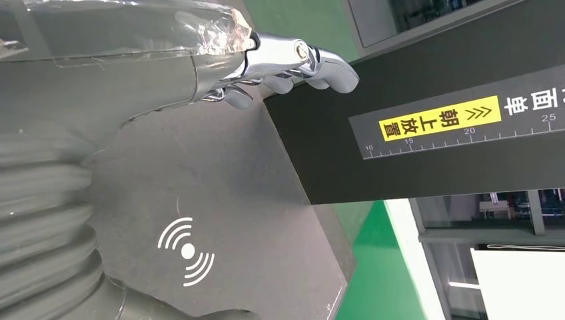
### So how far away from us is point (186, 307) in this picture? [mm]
approx. 214 mm

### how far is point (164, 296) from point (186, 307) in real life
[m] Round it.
approx. 0.02 m

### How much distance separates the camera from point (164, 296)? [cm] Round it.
approx. 20 cm

